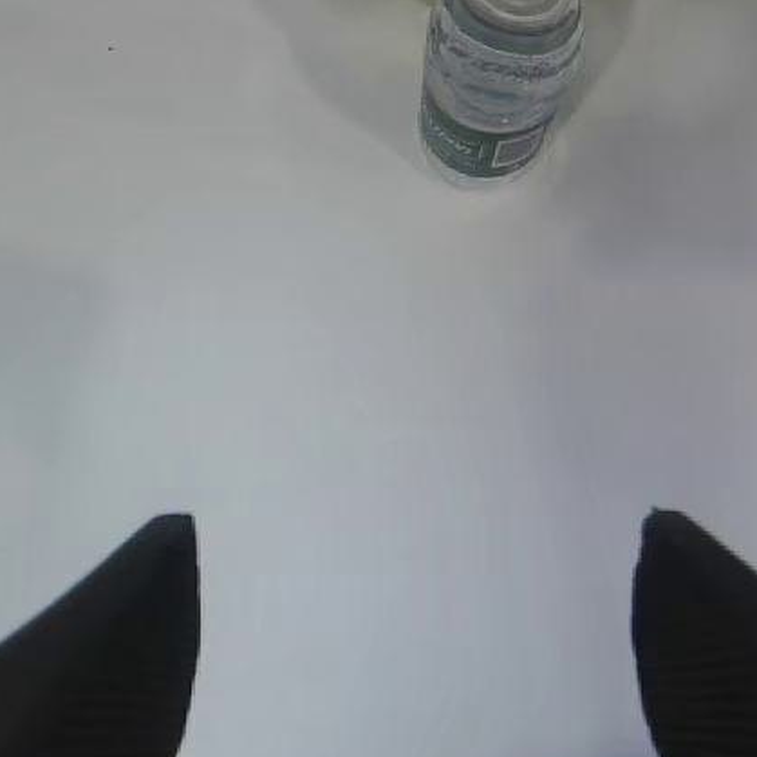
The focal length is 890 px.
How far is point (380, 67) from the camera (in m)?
0.451
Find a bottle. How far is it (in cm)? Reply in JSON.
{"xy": [503, 42], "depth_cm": 30.9}
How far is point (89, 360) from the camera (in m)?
0.427
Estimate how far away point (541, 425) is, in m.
0.422
